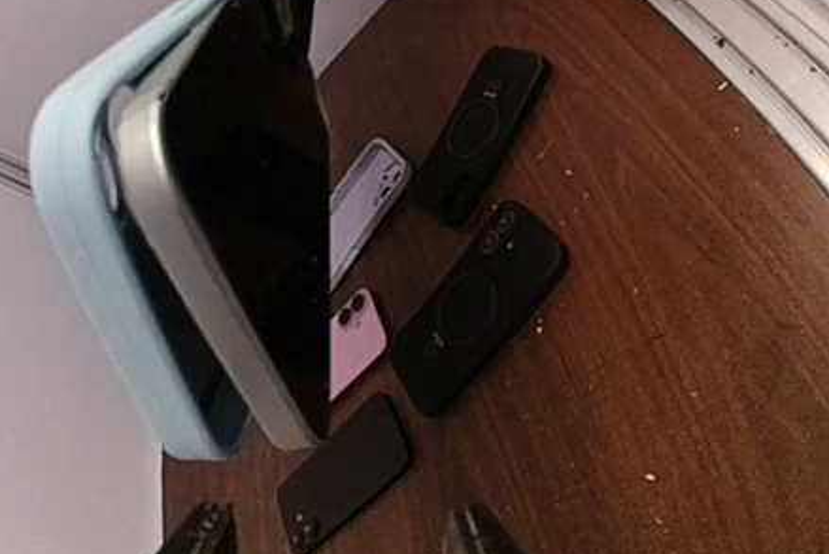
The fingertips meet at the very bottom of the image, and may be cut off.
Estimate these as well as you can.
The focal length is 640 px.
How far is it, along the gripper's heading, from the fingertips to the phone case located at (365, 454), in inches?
10.5
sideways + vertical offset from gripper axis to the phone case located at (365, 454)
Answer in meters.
0.019 to the right; 0.265 down
